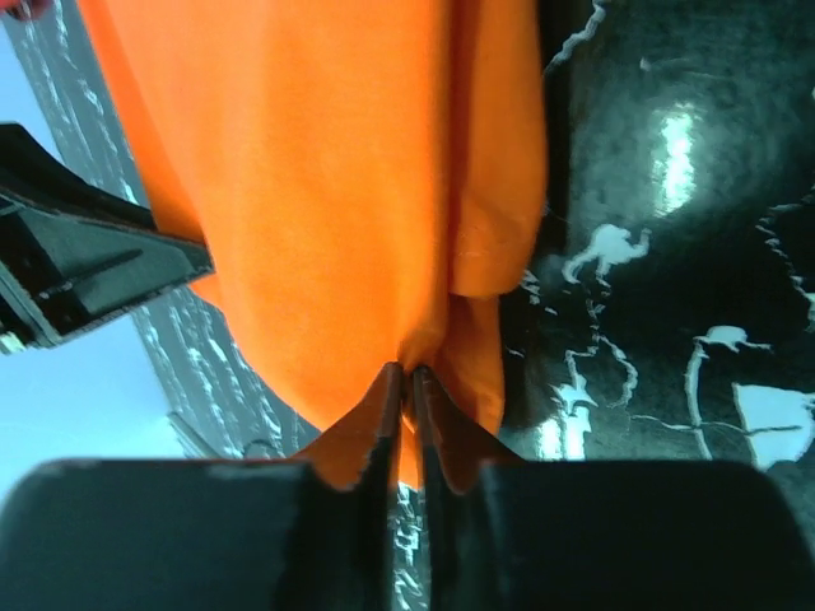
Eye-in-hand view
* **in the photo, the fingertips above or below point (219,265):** below
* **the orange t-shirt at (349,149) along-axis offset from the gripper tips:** 34 millimetres
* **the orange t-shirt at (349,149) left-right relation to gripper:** left
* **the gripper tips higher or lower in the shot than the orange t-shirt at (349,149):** lower
